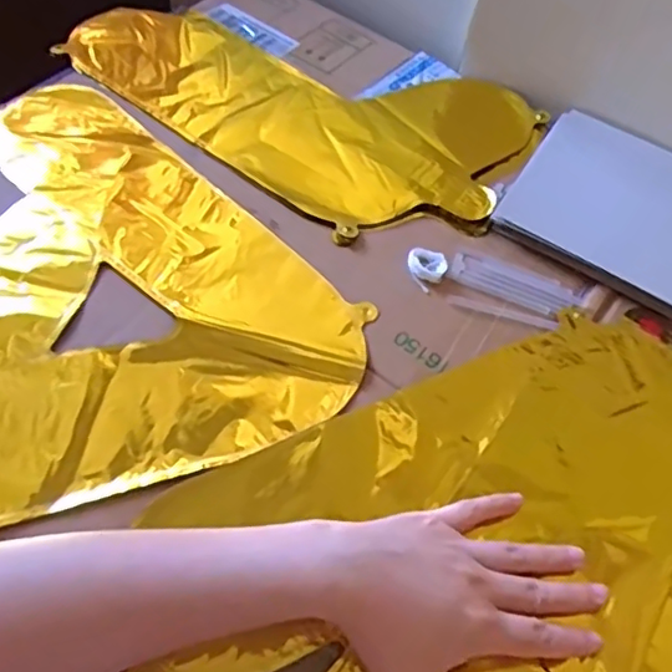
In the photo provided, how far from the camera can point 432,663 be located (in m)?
0.37

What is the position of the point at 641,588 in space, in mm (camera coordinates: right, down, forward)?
(172, 140, 417)

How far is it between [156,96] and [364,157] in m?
0.20

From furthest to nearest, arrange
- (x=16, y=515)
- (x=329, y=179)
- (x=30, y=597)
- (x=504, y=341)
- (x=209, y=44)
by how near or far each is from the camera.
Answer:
1. (x=209, y=44)
2. (x=329, y=179)
3. (x=504, y=341)
4. (x=16, y=515)
5. (x=30, y=597)

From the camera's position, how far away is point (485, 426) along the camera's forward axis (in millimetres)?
463

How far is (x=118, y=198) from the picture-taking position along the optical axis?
54.2 cm

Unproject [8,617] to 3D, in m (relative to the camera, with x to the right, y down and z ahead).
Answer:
(-0.145, 0.123, 0.328)

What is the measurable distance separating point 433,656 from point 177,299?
0.27m

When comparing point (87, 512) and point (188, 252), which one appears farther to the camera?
point (188, 252)

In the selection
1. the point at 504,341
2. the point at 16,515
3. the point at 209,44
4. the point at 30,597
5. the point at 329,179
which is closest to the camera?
the point at 30,597

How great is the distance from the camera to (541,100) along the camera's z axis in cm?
63.8

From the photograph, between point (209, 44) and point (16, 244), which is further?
point (209, 44)

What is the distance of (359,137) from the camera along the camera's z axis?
1.975 feet

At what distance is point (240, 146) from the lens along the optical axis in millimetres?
585

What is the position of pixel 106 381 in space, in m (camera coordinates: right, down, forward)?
(-0.145, 0.028, 0.455)

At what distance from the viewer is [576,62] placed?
613 millimetres

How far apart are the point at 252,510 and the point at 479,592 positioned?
5.17 inches

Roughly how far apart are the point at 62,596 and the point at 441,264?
32.8 centimetres

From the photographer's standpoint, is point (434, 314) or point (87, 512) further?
point (434, 314)

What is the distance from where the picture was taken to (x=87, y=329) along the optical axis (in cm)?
47.5

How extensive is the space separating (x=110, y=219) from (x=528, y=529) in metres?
0.36

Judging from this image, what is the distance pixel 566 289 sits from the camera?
0.54 metres

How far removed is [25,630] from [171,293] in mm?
233
